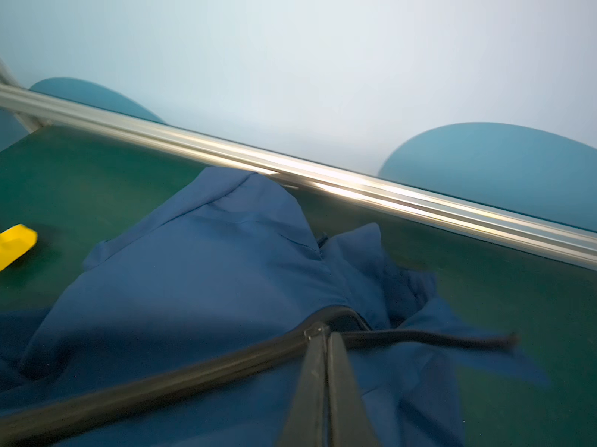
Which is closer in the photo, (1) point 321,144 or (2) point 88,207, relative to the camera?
(1) point 321,144

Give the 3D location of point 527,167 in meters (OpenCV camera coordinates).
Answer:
(0.265, -0.061, 0.264)

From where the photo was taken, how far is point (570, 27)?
0.567 feet

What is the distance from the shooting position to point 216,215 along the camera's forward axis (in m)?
0.31

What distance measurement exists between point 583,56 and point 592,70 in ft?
0.05

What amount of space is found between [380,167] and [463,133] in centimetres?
11.1

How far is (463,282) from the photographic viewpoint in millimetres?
361

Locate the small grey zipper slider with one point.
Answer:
(314, 332)

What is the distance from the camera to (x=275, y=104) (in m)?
0.35

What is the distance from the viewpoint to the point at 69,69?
0.47 metres

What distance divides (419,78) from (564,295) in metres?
0.37

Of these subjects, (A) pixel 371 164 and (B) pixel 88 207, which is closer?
(A) pixel 371 164

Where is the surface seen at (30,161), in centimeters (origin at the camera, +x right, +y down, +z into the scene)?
(-51.8, -11.5, 52.5)

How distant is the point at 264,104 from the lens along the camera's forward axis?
1.171 ft

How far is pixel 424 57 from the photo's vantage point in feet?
0.76

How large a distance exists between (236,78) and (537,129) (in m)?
0.36

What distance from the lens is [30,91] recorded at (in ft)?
1.66

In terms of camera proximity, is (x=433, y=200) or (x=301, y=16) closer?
(x=301, y=16)
